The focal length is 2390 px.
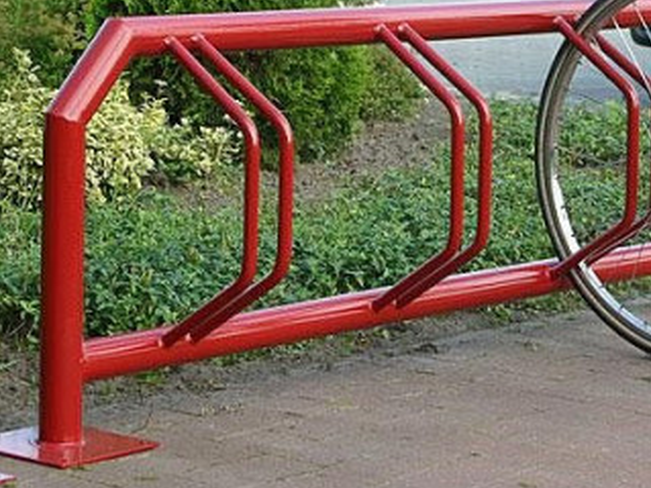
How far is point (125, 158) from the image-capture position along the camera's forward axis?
7.73 metres

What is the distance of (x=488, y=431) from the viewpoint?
5568 millimetres

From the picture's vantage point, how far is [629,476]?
521 cm

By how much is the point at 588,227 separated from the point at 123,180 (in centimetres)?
151

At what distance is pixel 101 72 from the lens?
5.21 meters

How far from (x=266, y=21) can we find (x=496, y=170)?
10.2 feet

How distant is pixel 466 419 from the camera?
18.6 ft

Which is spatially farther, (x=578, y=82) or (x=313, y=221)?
(x=578, y=82)

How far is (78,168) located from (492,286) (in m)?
1.53

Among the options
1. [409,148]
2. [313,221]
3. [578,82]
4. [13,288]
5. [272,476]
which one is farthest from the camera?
[578,82]

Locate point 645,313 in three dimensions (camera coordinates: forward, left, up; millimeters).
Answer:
(6847, -921, -199)

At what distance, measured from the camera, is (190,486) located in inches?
199

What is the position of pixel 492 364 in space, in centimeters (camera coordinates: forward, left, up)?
(624, -44, -31)

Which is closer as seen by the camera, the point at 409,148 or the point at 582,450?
the point at 582,450

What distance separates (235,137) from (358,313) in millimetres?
2976

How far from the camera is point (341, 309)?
19.3ft

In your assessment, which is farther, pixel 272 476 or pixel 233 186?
pixel 233 186

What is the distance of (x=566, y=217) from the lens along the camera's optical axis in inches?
258

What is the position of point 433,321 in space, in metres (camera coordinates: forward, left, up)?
(6.72, -0.30, -0.22)

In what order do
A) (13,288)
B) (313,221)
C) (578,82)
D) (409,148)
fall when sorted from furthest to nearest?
(578,82) → (409,148) → (313,221) → (13,288)

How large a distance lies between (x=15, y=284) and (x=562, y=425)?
5.02 ft

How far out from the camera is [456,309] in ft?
20.4

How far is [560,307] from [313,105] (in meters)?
1.92
